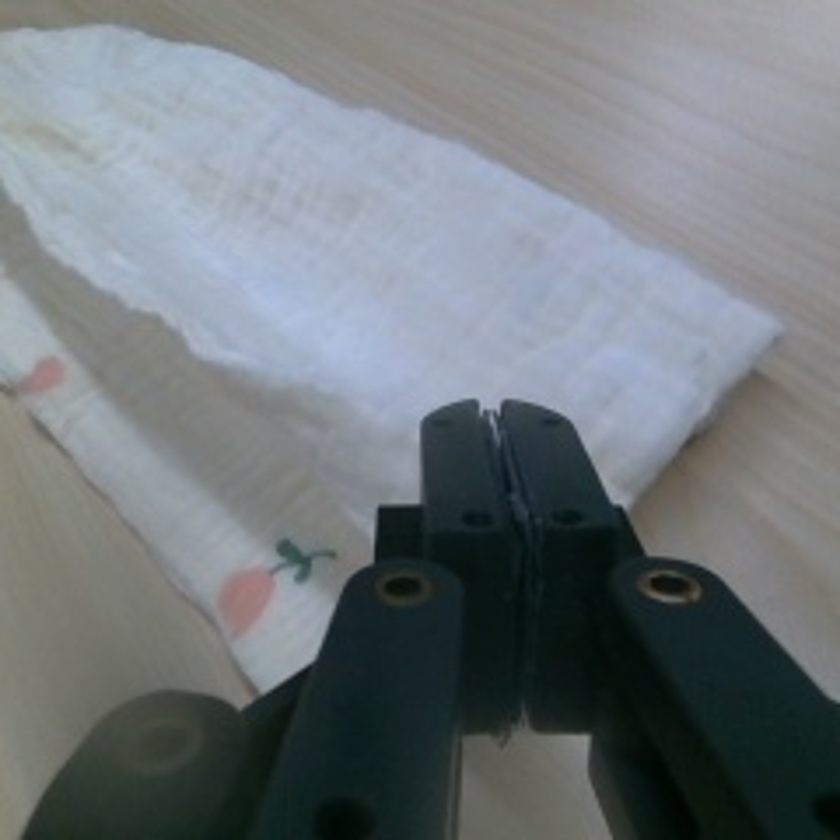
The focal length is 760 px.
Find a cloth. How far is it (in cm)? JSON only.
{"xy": [313, 278], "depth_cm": 18.6}
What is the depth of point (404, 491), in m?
0.157
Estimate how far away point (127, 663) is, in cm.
16.1
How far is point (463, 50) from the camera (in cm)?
29.1
